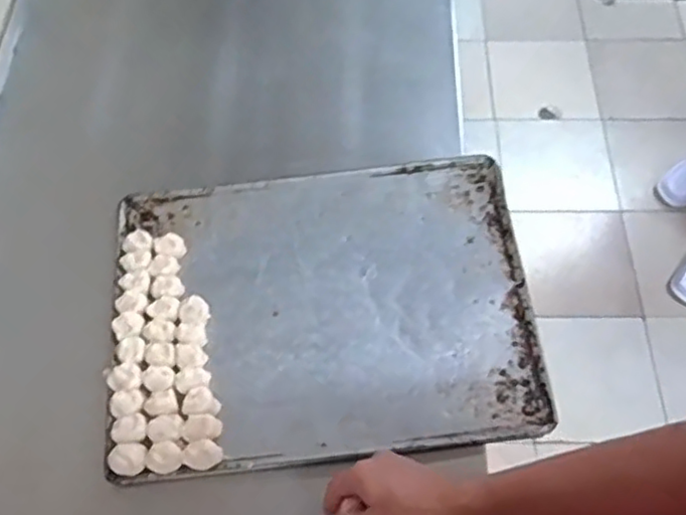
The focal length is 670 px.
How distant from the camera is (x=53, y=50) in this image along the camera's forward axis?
938mm

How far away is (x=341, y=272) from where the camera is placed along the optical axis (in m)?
0.76

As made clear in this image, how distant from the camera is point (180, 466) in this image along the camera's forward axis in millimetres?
653

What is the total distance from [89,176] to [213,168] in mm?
172

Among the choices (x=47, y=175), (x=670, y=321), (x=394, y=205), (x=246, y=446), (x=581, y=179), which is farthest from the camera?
(x=581, y=179)

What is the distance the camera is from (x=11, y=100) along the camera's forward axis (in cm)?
89.6

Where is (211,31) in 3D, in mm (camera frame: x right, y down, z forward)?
(-186, -320, 956)

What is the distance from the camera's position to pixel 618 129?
1.85 metres

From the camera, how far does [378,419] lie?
690 millimetres

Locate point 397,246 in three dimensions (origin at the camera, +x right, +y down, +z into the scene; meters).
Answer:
(0.063, -0.012, 0.772)

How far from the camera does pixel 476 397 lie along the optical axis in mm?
696

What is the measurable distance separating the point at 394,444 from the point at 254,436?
0.14m

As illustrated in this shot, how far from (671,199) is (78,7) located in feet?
4.83

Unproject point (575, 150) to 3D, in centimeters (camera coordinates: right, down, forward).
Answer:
(63.9, -29.4, 185.0)

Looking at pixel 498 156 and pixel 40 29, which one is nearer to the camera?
pixel 40 29

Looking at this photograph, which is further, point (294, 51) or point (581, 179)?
point (581, 179)

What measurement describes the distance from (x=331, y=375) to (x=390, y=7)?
0.54 meters

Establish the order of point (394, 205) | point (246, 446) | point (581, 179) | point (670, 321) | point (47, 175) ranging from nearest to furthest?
point (246, 446) < point (394, 205) < point (47, 175) < point (670, 321) < point (581, 179)

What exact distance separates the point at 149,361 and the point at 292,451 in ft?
0.57

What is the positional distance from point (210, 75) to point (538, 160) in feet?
3.90

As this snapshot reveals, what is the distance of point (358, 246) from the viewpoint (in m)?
0.78

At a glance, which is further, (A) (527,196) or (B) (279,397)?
(A) (527,196)

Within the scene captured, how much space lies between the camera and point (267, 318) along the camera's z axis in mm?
744
